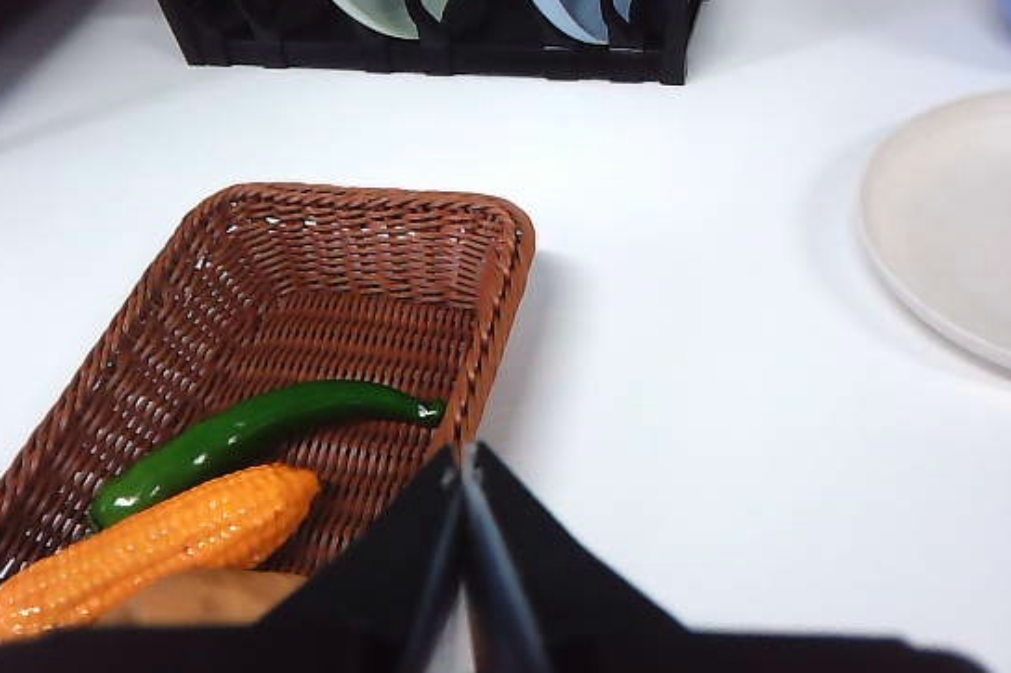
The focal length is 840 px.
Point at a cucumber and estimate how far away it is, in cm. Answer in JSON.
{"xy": [255, 435], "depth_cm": 37.6}
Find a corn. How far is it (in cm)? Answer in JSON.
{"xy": [155, 554], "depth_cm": 32.3}
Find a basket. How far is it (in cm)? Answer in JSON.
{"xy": [322, 259], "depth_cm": 46.1}
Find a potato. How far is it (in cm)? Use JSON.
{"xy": [199, 603], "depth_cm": 28.5}
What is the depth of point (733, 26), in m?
0.60
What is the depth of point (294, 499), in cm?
34.7
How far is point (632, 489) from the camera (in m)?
0.37
